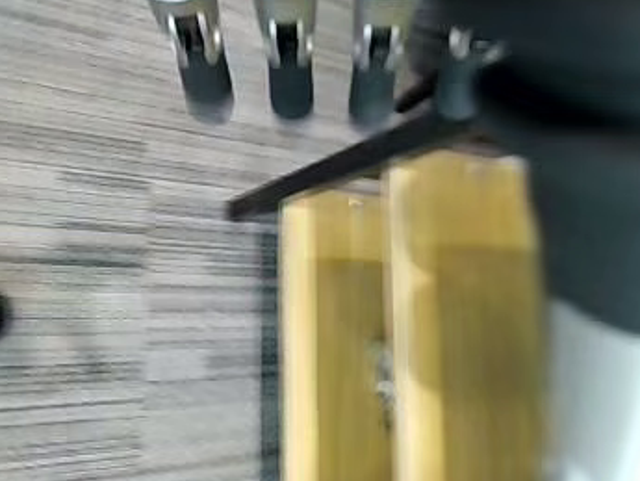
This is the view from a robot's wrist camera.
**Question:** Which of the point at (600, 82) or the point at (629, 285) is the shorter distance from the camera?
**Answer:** The point at (600, 82)

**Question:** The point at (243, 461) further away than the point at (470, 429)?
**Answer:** Yes

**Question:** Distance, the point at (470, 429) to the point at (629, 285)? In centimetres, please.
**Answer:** 37.3 centimeters

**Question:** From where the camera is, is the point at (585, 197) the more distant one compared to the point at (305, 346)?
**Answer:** No

